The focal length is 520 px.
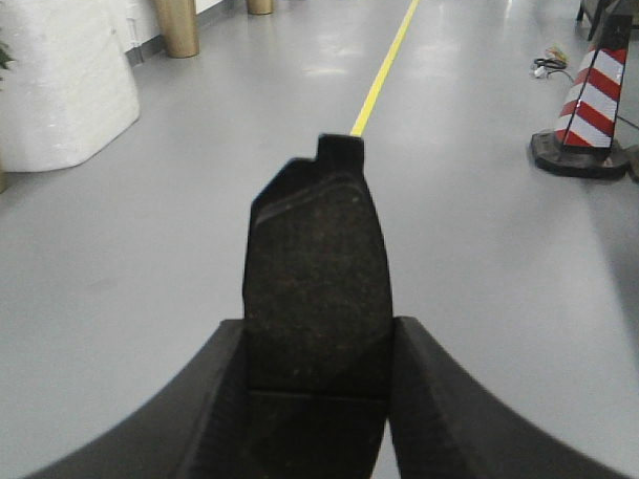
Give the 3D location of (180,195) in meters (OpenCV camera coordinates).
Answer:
(-0.584, -0.186, 2.177)

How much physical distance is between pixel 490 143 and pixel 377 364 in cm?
260.0

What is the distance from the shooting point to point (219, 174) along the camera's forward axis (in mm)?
2319

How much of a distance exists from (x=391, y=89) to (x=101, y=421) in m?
2.499

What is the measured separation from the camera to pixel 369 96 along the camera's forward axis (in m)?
3.057

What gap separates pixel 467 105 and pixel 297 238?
301.8 cm

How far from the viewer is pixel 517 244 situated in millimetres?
1865

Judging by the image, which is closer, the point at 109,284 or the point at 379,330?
the point at 379,330

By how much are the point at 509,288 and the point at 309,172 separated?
1.684 metres

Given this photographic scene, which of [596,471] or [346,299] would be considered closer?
[596,471]

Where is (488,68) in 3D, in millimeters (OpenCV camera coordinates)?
(1113, -1131, 3411)

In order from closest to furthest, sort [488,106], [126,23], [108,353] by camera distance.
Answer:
[108,353]
[488,106]
[126,23]

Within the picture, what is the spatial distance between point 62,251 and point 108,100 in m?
1.033

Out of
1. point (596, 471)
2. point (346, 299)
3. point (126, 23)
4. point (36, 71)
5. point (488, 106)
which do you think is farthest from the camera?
point (126, 23)

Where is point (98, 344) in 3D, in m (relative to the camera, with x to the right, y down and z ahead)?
(-0.639, 0.303, 1.508)

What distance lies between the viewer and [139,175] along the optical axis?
2335mm

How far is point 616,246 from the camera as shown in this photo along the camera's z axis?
184.6 cm

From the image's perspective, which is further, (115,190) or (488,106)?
(488,106)

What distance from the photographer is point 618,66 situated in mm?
2072

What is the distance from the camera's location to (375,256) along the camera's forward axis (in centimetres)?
11.5

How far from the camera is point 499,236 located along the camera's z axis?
190.7 centimetres

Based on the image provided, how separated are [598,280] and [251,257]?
6.038 feet

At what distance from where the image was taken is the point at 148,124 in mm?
2809
